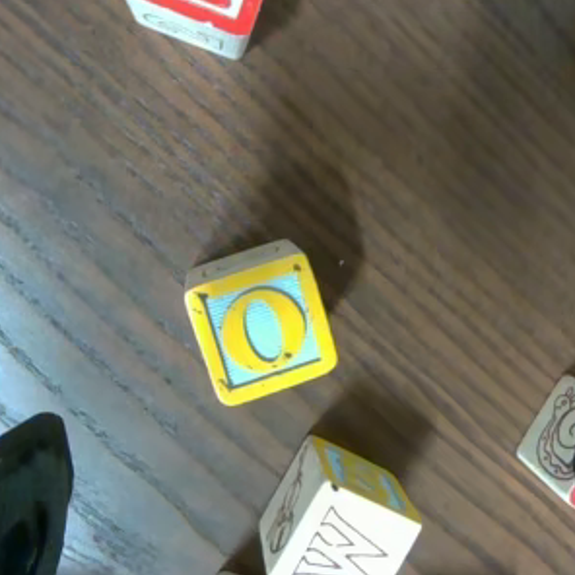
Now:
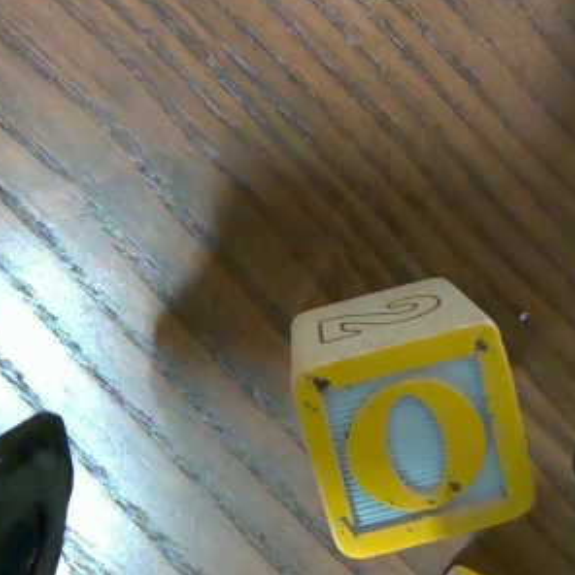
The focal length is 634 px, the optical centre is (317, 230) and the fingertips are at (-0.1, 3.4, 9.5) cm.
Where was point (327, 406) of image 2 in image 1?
[207, 309]
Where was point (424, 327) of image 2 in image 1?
[264, 261]
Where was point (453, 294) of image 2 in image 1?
[288, 245]
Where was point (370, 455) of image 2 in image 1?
[235, 339]
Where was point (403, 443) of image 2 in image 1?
[254, 330]
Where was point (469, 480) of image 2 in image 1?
[296, 351]
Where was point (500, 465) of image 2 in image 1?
[314, 341]
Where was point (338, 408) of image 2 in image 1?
[214, 309]
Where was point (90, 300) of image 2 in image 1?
[46, 268]
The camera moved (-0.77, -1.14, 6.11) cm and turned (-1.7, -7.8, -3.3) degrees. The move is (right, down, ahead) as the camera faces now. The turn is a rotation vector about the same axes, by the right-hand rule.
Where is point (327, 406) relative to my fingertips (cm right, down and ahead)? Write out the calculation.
Same point in image 1: (207, 309)
Lens distortion: small
Without the rotation = (207, 309) rotated by (1.7, 7.8, 3.3) degrees = (291, 285)
Parallax in y = 285 - 406 = -121 px
Pixels from centre = 285 - 230 = 55 px
Depth = (focal length * move down - pixels from centre * move ahead) / parallax = (634 * (-1.14) - 55 * 6.11) / (-121) = (-722.76 - 336.05) / (-121) = -1058.81 / (-121) = 8.8 cm
Right of the camera = (x - centre x) * depth / focal length = (327 - 317) * 8.8 / 634 = 0.1 cm
Down from the camera = (y - centre y) * depth / focal length = (406 - 230) * 8.8 / 634 = 2.4 cm
Offset = (right, down, depth) - fingertips = (0.1, 2.4, 8.8) - (-0.1, 3.4, 9.5) = (0.2, -1.0, -0.7) cm
Is that point where the fingertips would close? maybe
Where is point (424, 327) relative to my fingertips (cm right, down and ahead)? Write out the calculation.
Same point in image 1: (264, 261)
Lens distortion: small
Without the rotation = (264, 261) rotated by (1.7, 7.8, 3.3) degrees = (349, 241)
Parallax in y = 241 - 327 = -86 px
Pixels from centre = 241 - 230 = 11 px
Depth = (focal length * move down - pixels from centre * move ahead) / parallax = (634 * (-1.14) - 11 * 6.11) / (-86) = (-722.76 - 67.21) / (-86) = -789.97 / (-86) = 9.2 cm
Right of the camera = (x - centre x) * depth / focal length = (424 - 317) * 9.2 / 634 = 1.6 cm
Down from the camera = (y - centre y) * depth / focal length = (327 - 230) * 9.2 / 634 = 1.4 cm
Offset = (right, down, depth) - fingertips = (1.6, 1.4, 9.2) - (-0.1, 3.4, 9.5) = (1.7, -2.0, -0.3) cm
Is that point where the fingertips would close? no
